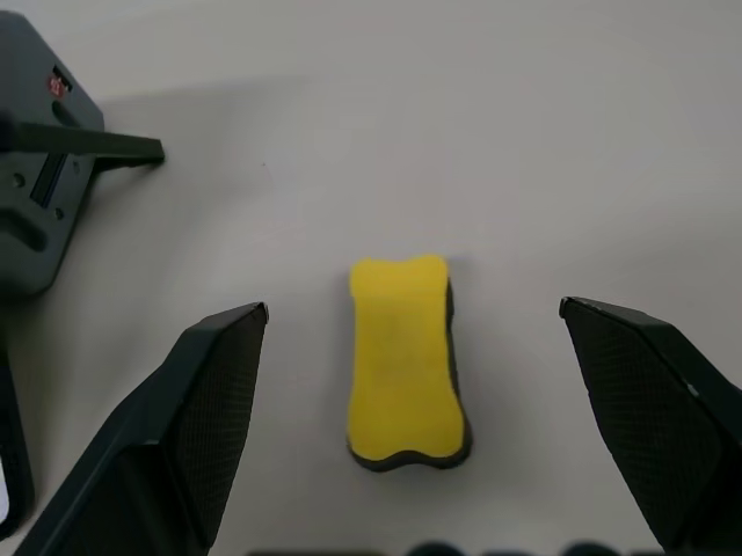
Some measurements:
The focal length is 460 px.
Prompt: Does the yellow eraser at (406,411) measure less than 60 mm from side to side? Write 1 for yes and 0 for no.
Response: 1

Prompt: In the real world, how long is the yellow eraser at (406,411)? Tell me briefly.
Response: 69 mm or so.

